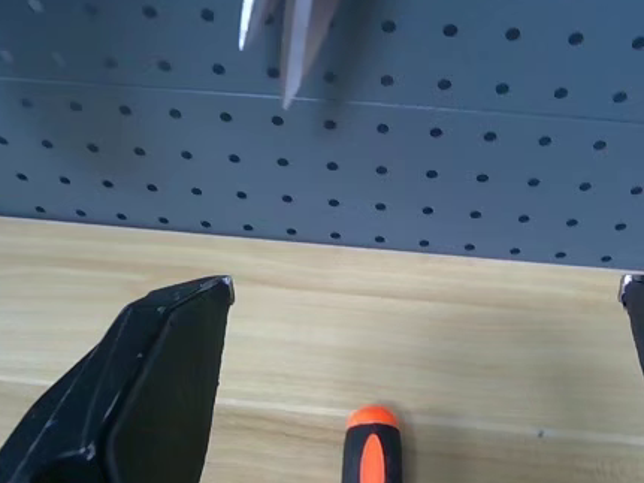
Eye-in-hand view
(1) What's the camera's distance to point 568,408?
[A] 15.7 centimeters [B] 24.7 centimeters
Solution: [B] 24.7 centimeters
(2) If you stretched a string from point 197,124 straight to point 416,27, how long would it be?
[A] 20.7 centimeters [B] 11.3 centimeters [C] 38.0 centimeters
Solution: [B] 11.3 centimeters
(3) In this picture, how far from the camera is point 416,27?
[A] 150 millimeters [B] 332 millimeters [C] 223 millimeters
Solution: [C] 223 millimeters
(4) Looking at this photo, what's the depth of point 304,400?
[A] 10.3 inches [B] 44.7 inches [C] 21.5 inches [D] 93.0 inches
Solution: [A] 10.3 inches
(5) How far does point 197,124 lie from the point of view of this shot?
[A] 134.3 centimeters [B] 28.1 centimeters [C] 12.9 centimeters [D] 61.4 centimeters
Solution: [B] 28.1 centimeters
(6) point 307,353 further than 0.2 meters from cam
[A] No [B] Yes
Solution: [B] Yes
